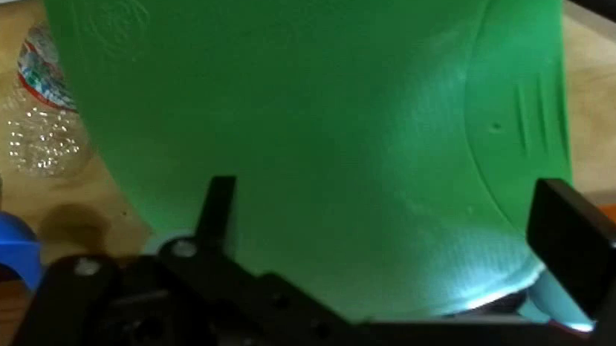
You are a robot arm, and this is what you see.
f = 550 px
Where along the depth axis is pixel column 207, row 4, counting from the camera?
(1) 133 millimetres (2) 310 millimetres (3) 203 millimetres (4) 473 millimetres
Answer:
(3) 203 millimetres
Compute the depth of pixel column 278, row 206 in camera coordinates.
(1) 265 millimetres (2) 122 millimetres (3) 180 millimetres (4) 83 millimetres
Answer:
(1) 265 millimetres
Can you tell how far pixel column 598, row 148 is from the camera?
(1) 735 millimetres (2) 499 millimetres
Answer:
(2) 499 millimetres
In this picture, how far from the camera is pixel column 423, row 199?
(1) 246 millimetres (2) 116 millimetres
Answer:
(1) 246 millimetres
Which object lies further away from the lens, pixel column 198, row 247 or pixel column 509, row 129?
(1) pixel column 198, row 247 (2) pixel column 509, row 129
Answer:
(2) pixel column 509, row 129
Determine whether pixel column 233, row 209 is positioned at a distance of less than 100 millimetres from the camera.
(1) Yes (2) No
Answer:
(2) No
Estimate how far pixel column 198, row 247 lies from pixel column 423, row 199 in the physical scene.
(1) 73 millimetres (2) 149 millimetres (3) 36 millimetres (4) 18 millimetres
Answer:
(2) 149 millimetres
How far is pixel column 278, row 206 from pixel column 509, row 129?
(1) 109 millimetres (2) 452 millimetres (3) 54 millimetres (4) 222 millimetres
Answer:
(1) 109 millimetres
